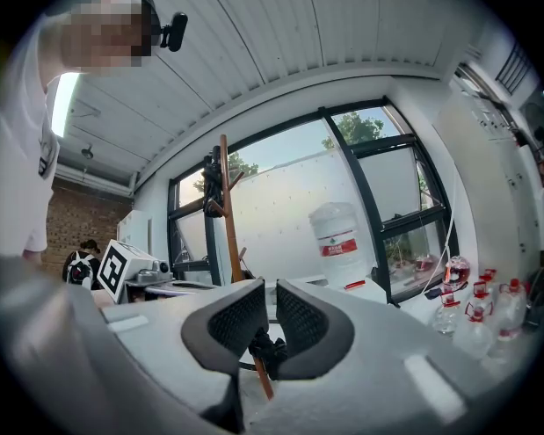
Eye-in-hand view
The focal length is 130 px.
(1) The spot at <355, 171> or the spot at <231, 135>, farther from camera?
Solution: the spot at <231, 135>
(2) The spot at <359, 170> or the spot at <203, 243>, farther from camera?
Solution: the spot at <203, 243>
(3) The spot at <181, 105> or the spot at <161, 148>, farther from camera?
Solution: the spot at <161, 148>
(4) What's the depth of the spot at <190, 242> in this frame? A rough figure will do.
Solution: 6 feet
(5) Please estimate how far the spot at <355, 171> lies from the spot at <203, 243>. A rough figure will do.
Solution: 6 feet
